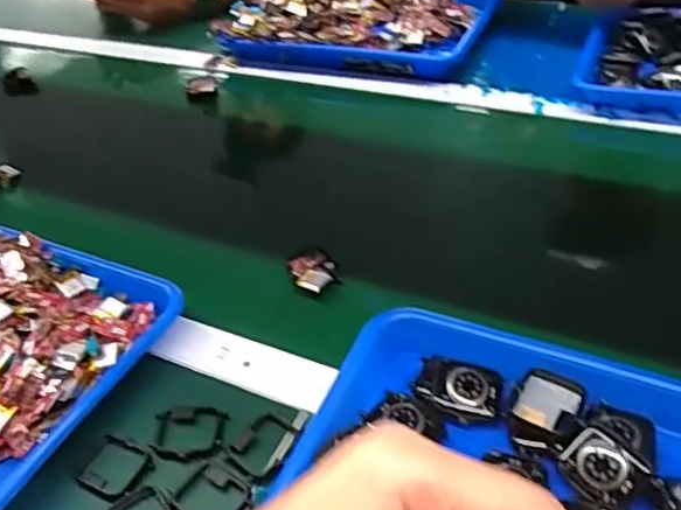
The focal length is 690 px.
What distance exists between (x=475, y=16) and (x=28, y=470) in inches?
29.17

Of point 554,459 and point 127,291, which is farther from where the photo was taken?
point 127,291

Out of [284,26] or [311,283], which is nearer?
[311,283]

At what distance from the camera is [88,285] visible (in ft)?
1.806

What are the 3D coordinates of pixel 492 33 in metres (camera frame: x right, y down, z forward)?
(0.190, -0.280, 0.870)

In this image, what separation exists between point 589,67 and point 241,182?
1.171 meters

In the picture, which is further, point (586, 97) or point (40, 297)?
point (586, 97)

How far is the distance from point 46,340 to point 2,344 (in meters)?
0.043

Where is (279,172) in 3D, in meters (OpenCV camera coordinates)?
(-0.157, -0.212, 1.747)

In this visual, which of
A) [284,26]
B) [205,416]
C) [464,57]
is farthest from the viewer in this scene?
[284,26]

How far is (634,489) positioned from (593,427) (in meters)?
0.036

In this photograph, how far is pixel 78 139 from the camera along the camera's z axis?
1680 mm

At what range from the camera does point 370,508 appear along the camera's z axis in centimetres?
16.6

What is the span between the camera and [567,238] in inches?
45.54

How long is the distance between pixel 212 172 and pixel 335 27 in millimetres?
914

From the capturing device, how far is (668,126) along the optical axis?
0.690m

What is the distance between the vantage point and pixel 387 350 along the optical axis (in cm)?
44.4

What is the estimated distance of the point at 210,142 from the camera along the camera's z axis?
1.705 meters

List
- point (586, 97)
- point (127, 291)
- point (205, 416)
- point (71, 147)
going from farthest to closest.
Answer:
1. point (71, 147)
2. point (586, 97)
3. point (127, 291)
4. point (205, 416)

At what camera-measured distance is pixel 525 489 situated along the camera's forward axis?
0.175 m

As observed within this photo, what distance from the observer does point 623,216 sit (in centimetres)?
113.0

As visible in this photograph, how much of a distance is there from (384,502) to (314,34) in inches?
32.57

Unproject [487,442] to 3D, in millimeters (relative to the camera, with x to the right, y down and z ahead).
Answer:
(84, 108, 403)
